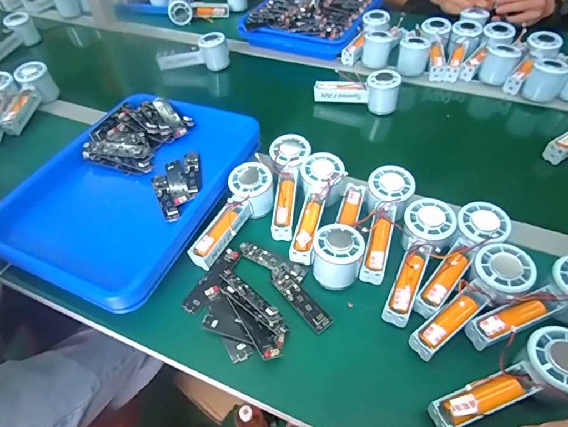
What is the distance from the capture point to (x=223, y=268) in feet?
1.550

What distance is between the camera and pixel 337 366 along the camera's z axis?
0.397 metres

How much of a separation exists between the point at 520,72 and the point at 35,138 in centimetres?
89.7

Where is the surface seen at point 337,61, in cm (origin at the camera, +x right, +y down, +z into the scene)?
(11.5, -32.8, 81.2)

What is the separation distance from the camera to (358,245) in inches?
16.75

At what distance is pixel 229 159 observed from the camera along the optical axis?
543mm

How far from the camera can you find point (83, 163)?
559 millimetres

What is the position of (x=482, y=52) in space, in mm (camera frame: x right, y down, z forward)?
(379, -307, 720)

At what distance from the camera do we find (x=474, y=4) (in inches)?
32.38

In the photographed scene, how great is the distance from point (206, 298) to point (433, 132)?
2.122 ft

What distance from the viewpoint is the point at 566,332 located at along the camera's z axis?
13.80 inches

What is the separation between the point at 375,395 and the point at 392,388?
1.9 centimetres

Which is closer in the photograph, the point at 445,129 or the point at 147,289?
the point at 147,289

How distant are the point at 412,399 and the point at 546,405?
12.2cm

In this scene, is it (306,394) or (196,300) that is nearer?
(306,394)

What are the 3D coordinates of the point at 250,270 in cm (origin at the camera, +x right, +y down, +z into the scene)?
(-4.2, 7.1, 47.3)

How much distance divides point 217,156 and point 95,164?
0.185 metres

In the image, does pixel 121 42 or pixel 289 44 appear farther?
pixel 121 42

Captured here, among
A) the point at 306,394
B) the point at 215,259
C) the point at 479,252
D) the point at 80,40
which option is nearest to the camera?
the point at 306,394

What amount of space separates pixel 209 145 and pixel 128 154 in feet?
0.386

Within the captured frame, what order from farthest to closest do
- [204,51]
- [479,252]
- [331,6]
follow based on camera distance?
[331,6] → [204,51] → [479,252]

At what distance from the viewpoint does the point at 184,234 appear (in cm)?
46.8

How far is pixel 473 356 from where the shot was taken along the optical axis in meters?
0.399
